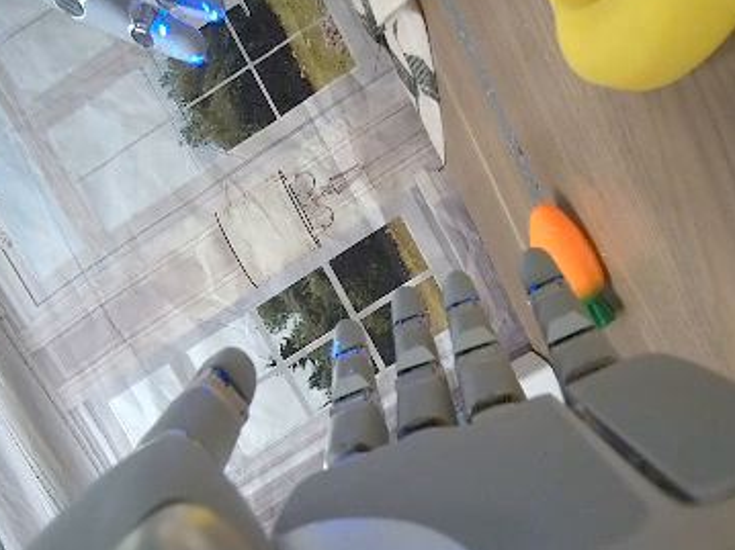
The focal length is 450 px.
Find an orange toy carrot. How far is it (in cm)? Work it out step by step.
Position in the image: (555, 232)
Endpoints: (533, 209), (601, 293)
Size in the image = √((601 - 533)² + (293 - 209)²) = 108 px
Actual size ≈ 7.2 cm
Depth = focal length × actual size / size in the image = 450 × 7.2 / 108 = 30.0 cm
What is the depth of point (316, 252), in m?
0.642
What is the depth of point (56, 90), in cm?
62.5
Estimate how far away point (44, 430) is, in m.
0.678
